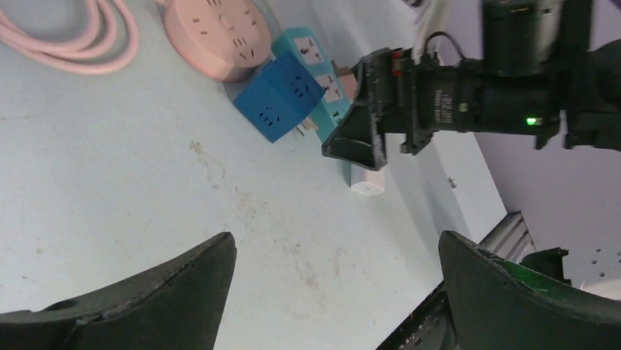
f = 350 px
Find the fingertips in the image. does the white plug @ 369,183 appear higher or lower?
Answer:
In the image, the white plug @ 369,183 appears higher than the fingertips.
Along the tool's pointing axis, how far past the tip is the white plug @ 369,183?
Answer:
In the gripper's forward direction, the gap from the tips to the white plug @ 369,183 measures 20.2 centimetres.
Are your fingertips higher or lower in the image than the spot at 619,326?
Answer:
The fingertips are higher in the image.
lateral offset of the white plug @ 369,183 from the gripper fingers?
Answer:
The side-to-side move that centers the gripper on the white plug @ 369,183 is 3.6 centimetres to the right.
